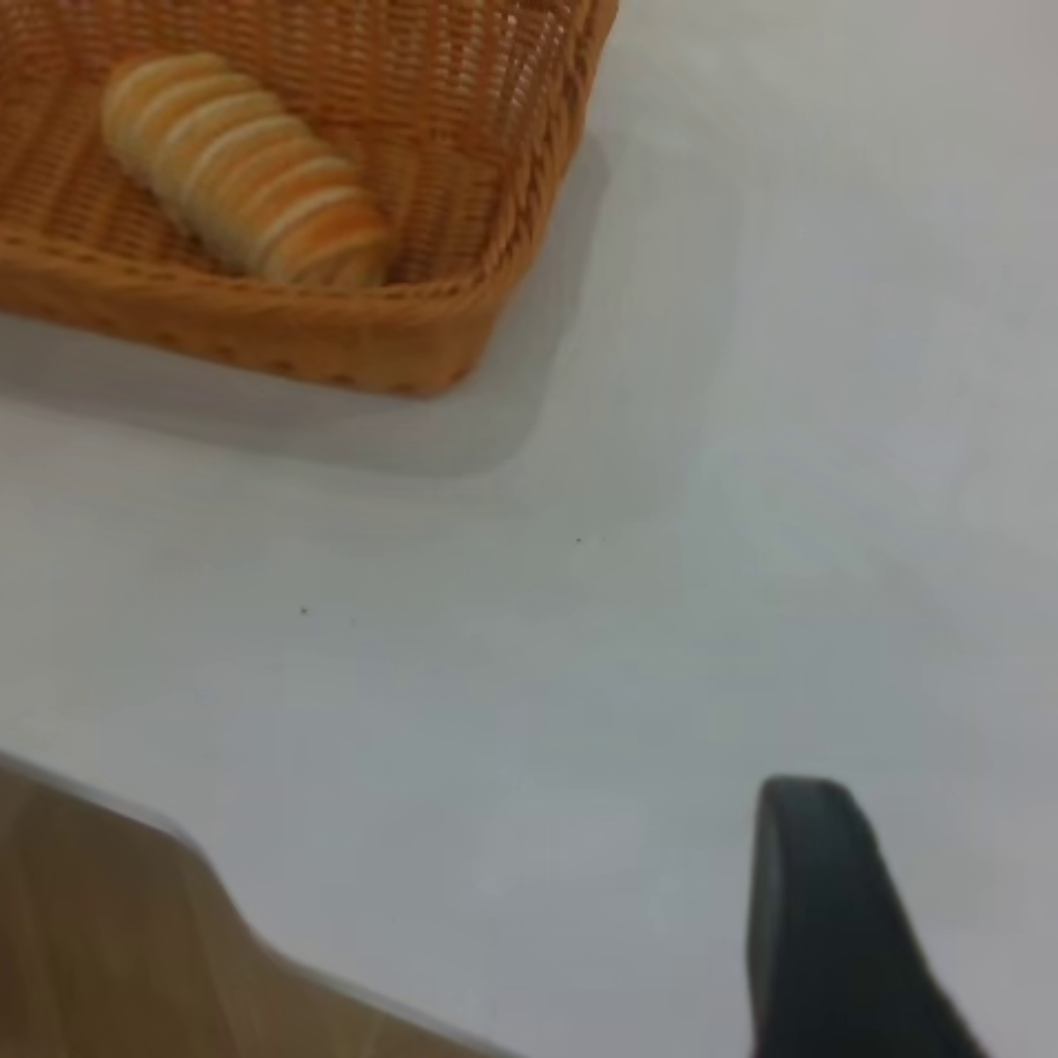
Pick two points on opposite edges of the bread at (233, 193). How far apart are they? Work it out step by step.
Real span ≈ 6.0 cm
Endpoints: (197, 235), (299, 119)
Span in the image = √((299 − 197)² + (235 − 119)²) = 154 px
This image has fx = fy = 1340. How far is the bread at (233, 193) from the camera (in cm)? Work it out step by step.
Depth = focal length × real span ÷ span in the image = 1340 × 6.0 ÷ 154 = 52.2 cm
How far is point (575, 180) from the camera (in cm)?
57.9
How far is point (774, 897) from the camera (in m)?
0.108
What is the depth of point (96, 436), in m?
0.505
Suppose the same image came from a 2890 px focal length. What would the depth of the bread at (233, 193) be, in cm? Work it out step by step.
Depth = focal length × real span ÷ span in the image = 2890 × 6.0 ÷ 154 = 112.6 cm
